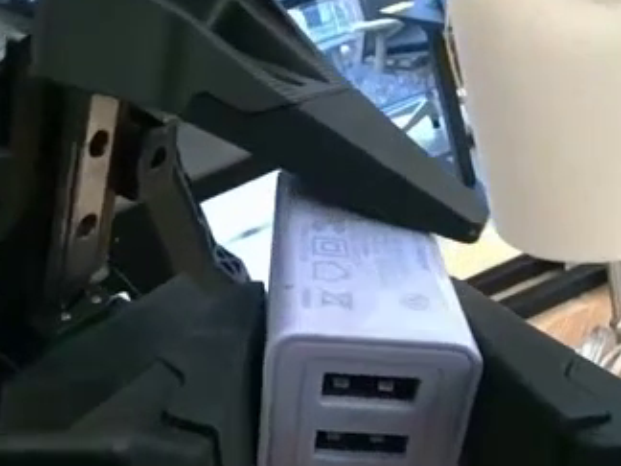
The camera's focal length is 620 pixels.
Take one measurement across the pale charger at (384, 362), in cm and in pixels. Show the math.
True size ≈ 2.6 cm
Endpoints: (265, 356), (482, 367)
Size in the image = sqrt((482 - 265)^2 + (367 - 356)^2) = 217 px
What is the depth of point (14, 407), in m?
0.127
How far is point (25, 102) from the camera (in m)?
0.120
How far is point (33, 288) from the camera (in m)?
0.136
